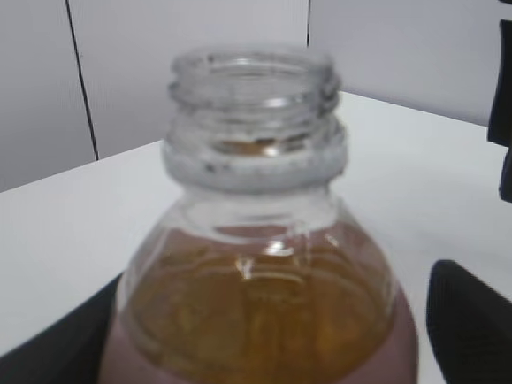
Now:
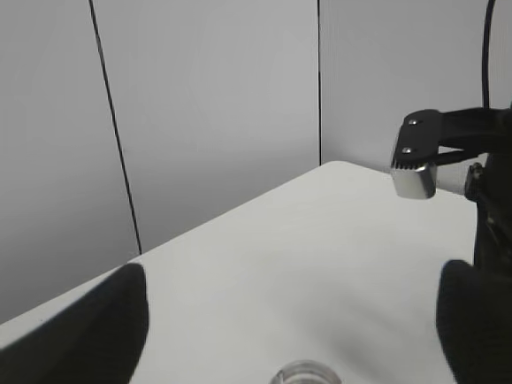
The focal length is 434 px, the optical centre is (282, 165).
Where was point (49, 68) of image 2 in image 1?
out of view
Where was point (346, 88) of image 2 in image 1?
[335, 0]
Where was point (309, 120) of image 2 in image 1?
[291, 40]
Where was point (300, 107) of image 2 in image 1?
[282, 22]
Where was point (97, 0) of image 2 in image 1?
out of view
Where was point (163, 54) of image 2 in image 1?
out of view
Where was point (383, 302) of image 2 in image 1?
[367, 205]
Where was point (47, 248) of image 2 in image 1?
out of view
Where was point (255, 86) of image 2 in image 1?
out of view
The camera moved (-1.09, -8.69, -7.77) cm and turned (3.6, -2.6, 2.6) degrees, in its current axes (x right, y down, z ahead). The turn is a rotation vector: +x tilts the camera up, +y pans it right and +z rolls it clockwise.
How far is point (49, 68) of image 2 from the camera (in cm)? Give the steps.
Match in image 1: out of view, so can't triangulate
Depth ~ 54.6 cm
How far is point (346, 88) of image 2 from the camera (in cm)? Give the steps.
Match in image 1: (335, 0)
Lens distortion: small
Without the rotation = (335, 0) rotated by (-3.6, 2.6, -2.6) degrees = (347, 27)
Disparity in y = 27 - 88 = -61 px
Pixels from centre = 27 - 165 = -138 px
Depth = (focal length * move down - pixels from centre * move ahead) / disparity = (434 * (-8.69) - (-138) * (-7.77)) / (-61) = (-3771.46 - 1072.26) / (-61) = -4843.72 / (-61) = 79.4 cm
